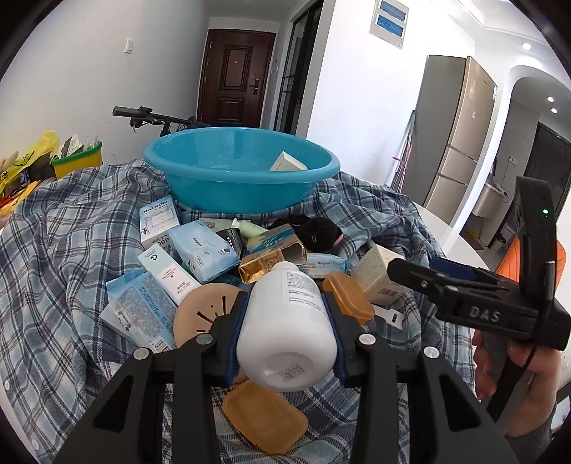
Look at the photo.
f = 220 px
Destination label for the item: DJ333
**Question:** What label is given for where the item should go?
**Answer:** DJ333

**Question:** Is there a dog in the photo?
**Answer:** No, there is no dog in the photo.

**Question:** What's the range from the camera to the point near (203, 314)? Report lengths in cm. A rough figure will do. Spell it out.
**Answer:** Fifteen centimetres

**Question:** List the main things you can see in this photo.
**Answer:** Basin, patterned cloth, assorted boxes, black gripper, white rounded object, door, person's hand

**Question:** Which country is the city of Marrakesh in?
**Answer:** Marrakesh is in Morocco.

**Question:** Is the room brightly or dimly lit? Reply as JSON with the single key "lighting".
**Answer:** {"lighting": "bright"}

